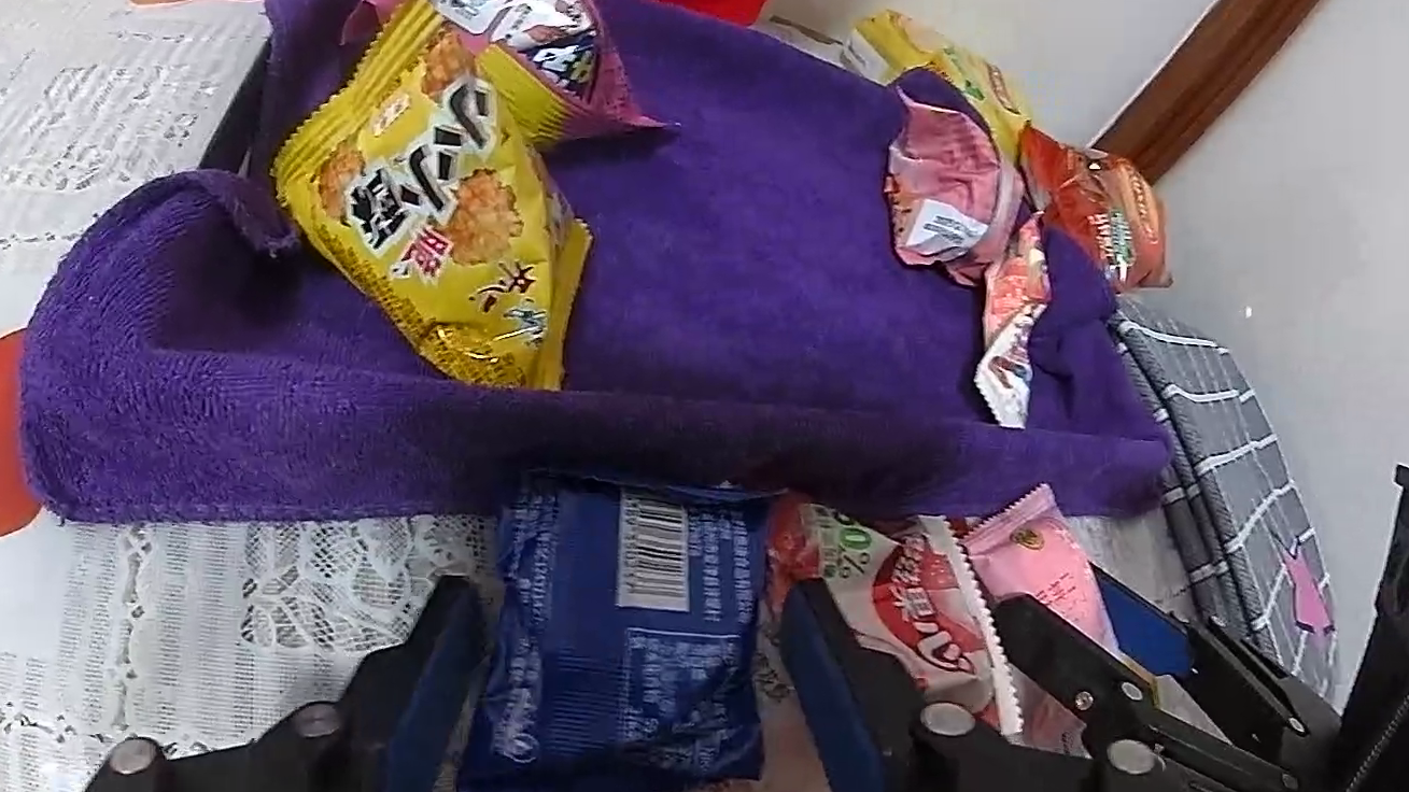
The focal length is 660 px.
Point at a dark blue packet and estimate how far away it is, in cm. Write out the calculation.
Pixel: (621, 645)
Edge pixels: (493, 641), (756, 650)
Apparent span = sqrt((756 - 493)^2 + (650 - 641)^2) = 263 px
Physical span: about 4.5 cm
Depth = focal length * physical span / apparent span = 660 * 4.5 / 263 = 11.3 cm
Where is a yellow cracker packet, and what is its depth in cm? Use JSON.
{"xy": [438, 225], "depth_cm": 12.0}
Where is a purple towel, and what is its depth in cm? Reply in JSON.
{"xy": [729, 279], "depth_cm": 20.1}
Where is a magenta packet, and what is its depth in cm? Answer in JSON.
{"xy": [524, 20], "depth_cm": 15.0}
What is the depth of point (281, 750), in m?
0.07
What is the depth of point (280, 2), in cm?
15.2
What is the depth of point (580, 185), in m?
0.20
